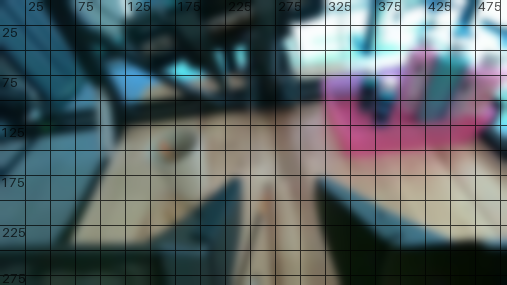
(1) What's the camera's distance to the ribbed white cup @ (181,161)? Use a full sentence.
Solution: The distance between the camera and the ribbed white cup @ (181,161) comes out to 35.9 cm.
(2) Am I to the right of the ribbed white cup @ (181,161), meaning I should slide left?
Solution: yes
